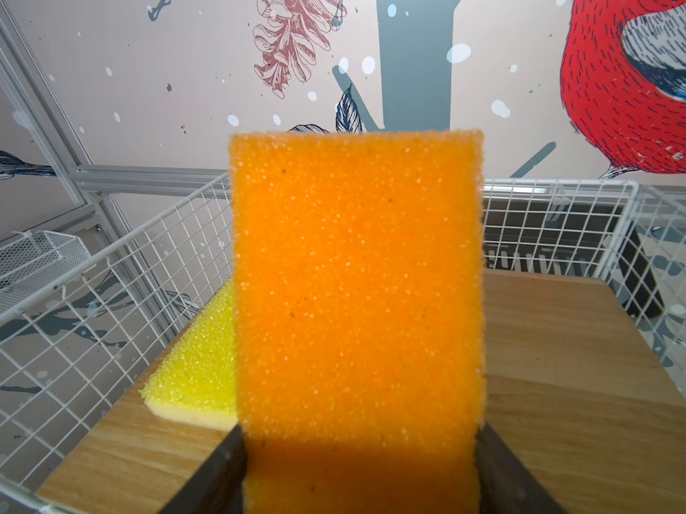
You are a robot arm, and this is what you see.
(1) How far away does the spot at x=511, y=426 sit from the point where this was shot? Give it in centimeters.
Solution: 13.4
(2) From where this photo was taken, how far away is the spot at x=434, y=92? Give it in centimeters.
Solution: 34.1
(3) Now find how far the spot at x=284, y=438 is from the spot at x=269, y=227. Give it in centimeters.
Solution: 5.3
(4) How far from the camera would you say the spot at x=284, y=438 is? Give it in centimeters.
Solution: 7.9
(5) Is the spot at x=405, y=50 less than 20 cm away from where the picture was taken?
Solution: no
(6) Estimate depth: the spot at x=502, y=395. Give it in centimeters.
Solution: 14.5
